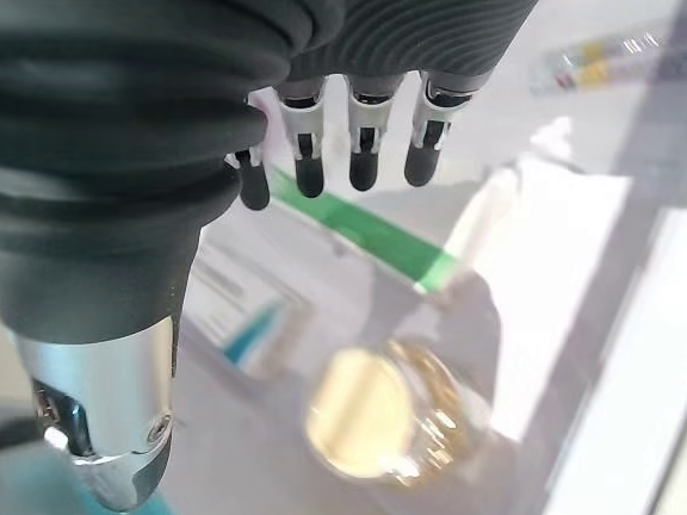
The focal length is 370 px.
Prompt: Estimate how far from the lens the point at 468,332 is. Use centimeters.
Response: 22.1 cm

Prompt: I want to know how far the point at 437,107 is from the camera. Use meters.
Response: 0.123 m

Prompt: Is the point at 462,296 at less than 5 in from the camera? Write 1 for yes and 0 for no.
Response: 0

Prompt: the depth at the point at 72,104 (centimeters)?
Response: 4.5 cm

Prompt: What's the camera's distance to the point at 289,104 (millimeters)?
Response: 133 mm

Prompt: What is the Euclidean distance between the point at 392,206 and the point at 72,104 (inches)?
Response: 9.4 in

